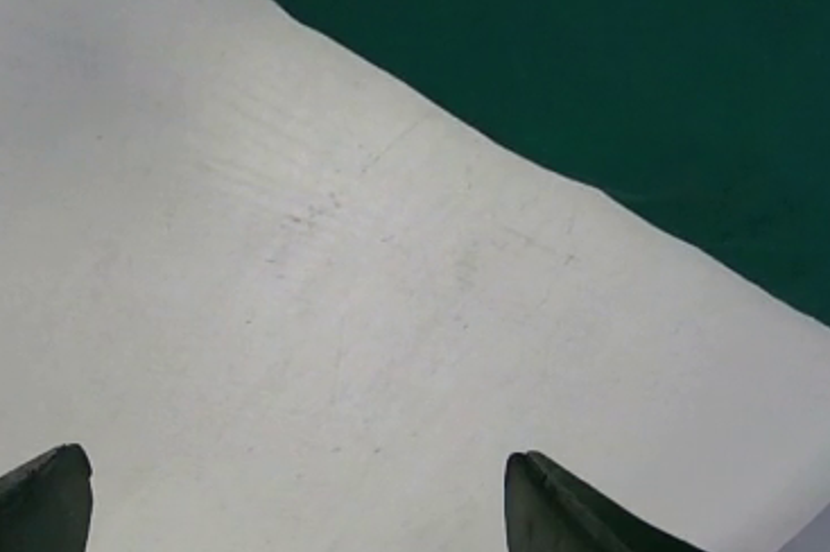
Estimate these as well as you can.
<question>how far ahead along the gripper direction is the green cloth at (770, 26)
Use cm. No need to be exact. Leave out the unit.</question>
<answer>19</answer>
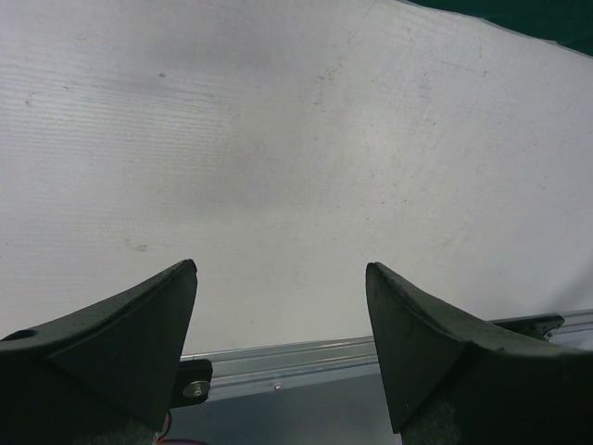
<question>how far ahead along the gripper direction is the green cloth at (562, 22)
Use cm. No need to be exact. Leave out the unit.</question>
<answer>19</answer>
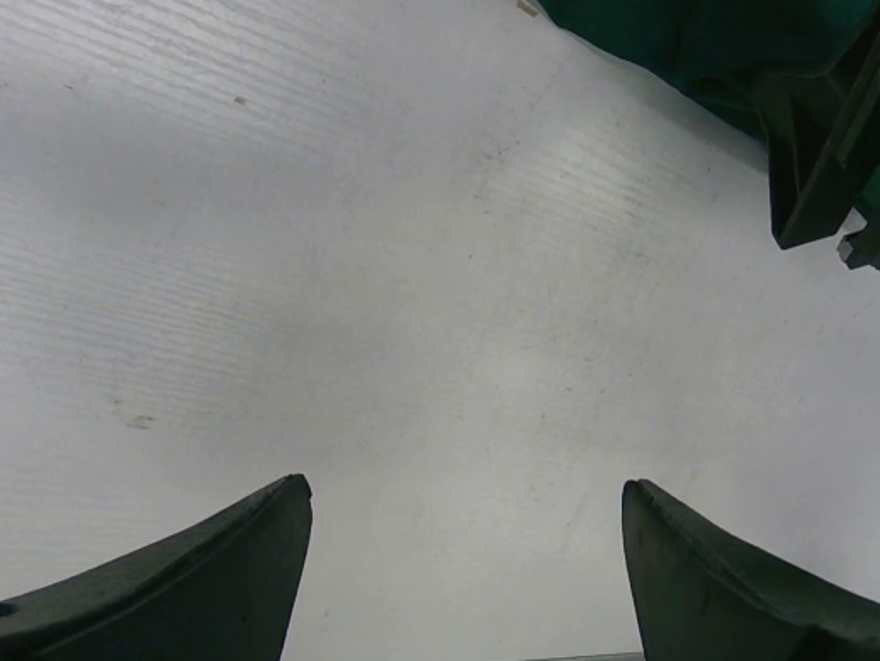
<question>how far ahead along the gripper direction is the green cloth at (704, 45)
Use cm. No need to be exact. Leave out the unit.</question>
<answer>21</answer>
